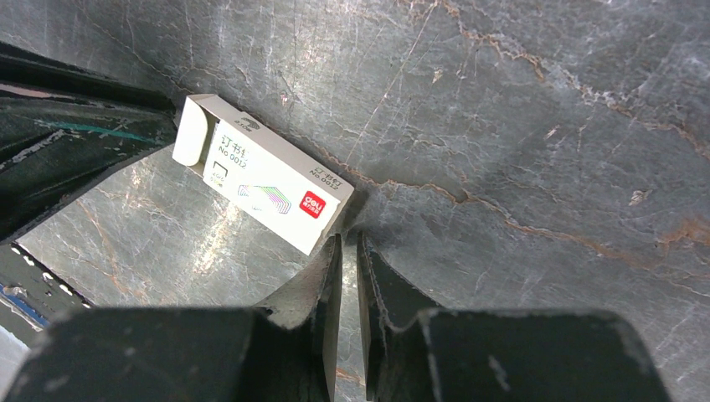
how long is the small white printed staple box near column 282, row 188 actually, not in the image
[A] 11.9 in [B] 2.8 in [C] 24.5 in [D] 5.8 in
[B]
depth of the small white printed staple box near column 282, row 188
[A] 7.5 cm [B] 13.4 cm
[B]
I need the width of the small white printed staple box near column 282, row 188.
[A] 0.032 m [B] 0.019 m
[A]
